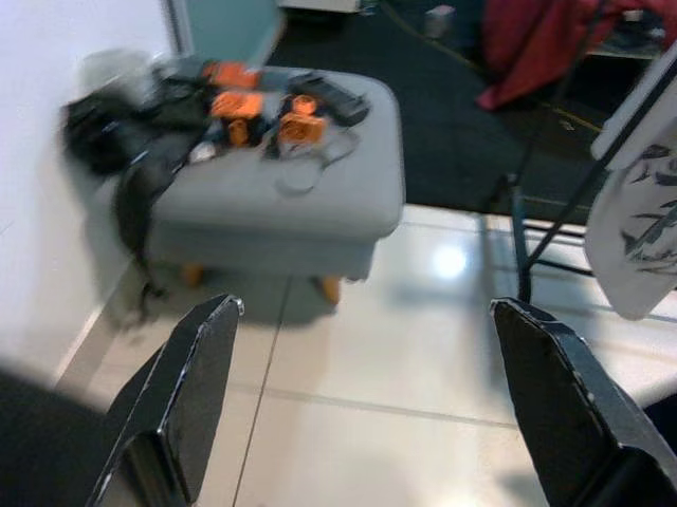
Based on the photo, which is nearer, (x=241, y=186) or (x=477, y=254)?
(x=241, y=186)

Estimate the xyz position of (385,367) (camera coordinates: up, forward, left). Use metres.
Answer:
(-0.243, 0.906, -0.094)

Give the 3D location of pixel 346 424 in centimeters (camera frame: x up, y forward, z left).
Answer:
(-32.9, 81.6, -1.0)

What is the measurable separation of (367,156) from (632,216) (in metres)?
0.519

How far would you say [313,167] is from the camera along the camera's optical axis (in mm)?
766

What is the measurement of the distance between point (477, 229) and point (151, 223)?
90.0 centimetres

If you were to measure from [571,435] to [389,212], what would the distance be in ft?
2.234

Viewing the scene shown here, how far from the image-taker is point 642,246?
79.4 cm

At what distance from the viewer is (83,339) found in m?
0.822

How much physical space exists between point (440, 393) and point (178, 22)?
1054mm

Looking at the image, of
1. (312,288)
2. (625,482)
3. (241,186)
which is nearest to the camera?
(625,482)

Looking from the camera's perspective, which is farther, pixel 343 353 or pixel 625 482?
pixel 343 353

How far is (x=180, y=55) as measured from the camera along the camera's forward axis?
1.091m

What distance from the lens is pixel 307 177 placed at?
748 mm

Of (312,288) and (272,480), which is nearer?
(272,480)

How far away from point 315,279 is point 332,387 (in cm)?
25.6

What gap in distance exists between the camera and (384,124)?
909 millimetres

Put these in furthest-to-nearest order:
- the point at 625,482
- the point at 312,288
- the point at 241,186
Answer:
the point at 312,288 → the point at 241,186 → the point at 625,482

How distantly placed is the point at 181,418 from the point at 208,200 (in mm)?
691

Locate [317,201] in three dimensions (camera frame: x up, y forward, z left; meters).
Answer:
(0.085, 0.726, 0.039)

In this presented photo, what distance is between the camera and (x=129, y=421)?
67mm

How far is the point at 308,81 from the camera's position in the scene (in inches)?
36.69

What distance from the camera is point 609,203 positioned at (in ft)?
2.857
